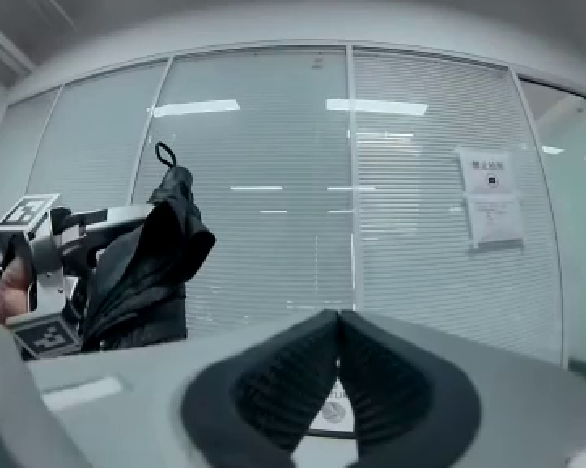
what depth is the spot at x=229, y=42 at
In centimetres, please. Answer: It's 125 centimetres away.
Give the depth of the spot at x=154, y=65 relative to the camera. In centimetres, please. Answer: The spot at x=154, y=65 sits about 130 centimetres away.
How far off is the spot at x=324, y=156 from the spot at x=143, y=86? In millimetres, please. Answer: That's roughly 1247 millimetres.
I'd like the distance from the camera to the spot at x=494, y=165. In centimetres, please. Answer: I'd say 97 centimetres.
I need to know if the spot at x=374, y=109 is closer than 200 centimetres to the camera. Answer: Yes.
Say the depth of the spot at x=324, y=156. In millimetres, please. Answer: The camera is 1083 millimetres from the spot at x=324, y=156.
